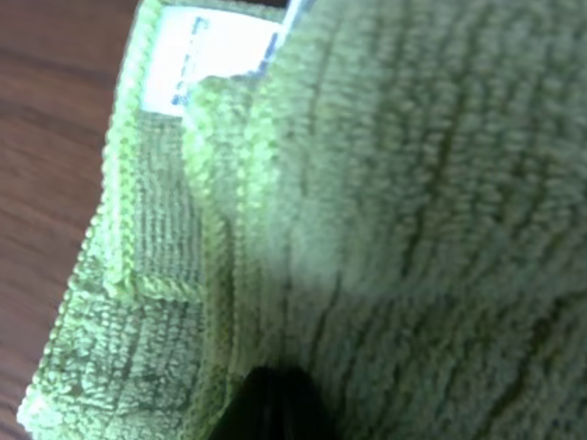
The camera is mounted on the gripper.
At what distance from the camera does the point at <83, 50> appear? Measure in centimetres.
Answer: 11.6 centimetres.
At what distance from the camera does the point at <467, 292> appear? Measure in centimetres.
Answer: 9.2 centimetres.
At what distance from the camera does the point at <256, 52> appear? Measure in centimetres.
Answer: 10.0 centimetres.
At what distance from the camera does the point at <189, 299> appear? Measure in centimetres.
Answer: 10.0 centimetres.
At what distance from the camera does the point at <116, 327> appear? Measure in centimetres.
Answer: 10.0 centimetres.
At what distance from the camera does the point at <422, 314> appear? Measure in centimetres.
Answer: 9.3 centimetres.
